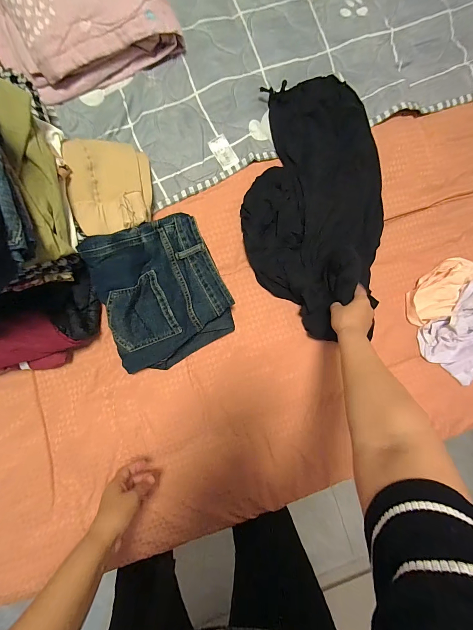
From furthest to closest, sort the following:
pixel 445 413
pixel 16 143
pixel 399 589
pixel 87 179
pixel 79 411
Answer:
pixel 445 413 > pixel 79 411 > pixel 87 179 > pixel 16 143 > pixel 399 589

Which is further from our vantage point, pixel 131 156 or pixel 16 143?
pixel 131 156

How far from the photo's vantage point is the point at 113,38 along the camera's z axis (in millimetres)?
557

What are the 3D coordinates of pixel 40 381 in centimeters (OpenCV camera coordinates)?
(-39.7, 13.5, 57.4)

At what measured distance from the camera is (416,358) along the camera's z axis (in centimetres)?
64.8

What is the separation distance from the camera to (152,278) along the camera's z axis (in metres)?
0.539

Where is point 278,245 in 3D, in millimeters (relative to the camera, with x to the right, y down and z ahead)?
(88, -147, 597)

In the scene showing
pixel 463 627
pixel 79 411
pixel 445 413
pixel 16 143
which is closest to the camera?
pixel 463 627

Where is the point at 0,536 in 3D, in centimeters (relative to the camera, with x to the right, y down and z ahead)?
(-45.8, 43.0, 54.8)

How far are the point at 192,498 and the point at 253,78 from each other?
0.941m

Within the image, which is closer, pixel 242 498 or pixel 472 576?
pixel 472 576

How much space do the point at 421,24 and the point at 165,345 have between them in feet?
3.266

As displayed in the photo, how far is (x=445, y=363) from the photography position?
638mm

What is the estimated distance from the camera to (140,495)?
452 mm

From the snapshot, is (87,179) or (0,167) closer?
(0,167)

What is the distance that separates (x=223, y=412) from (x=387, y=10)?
104.4 centimetres

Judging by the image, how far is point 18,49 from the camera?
56.1 centimetres

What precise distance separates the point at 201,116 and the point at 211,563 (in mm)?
1493

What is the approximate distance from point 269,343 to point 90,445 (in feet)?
1.384

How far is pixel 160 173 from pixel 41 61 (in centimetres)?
29.5

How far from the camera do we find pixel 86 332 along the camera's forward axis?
1.739 ft

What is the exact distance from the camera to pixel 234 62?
64.7cm

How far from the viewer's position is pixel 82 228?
50.5 cm
